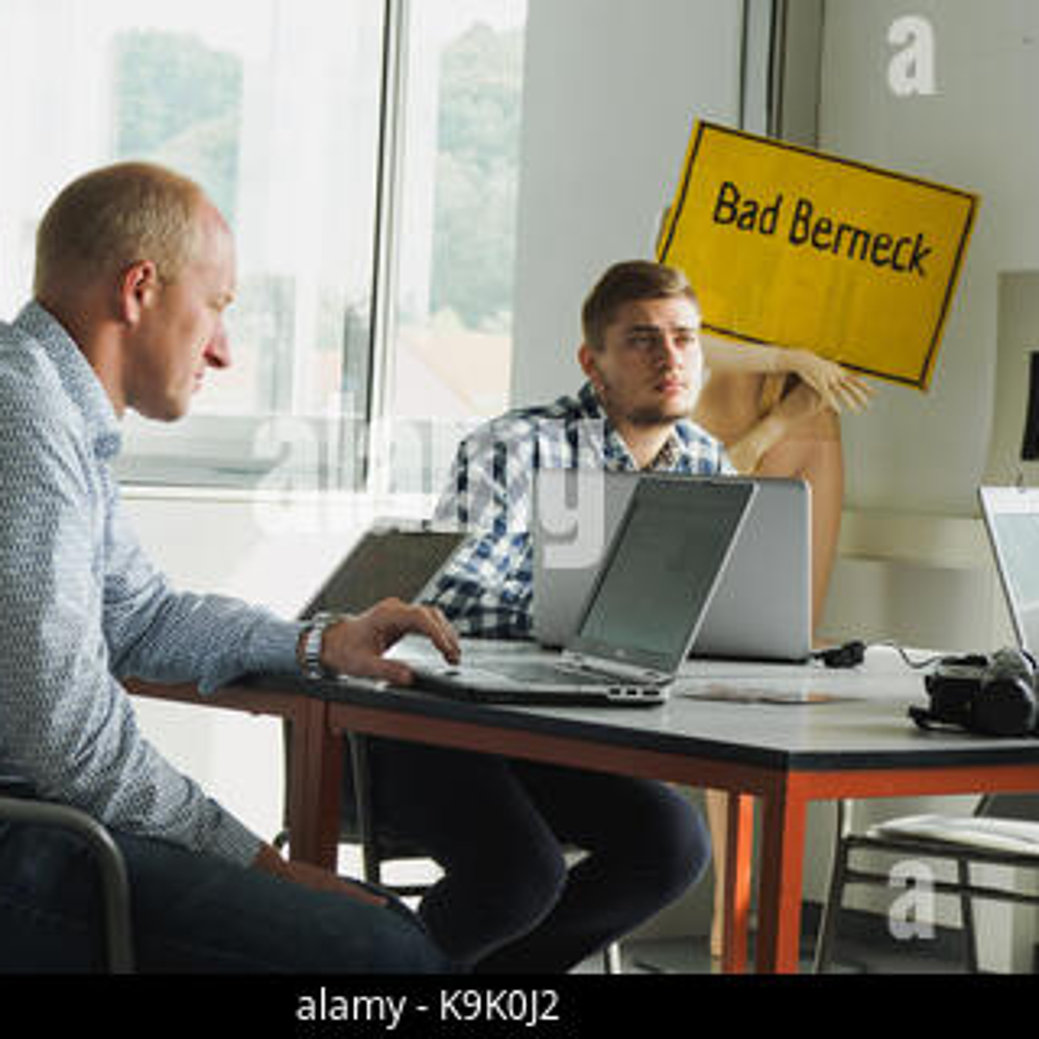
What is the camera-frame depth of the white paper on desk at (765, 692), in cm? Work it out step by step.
Opposite edges: (676, 689), (854, 699)
Actual size across the view ≈ 22.6 cm
Apparent size = √((854 − 676)² + (699 − 689)²) = 178 px
Focal length ≈ 2190 px
Depth = focal length × actual size ÷ apparent size = 2190 × 22.6 ÷ 178 = 278.1 cm
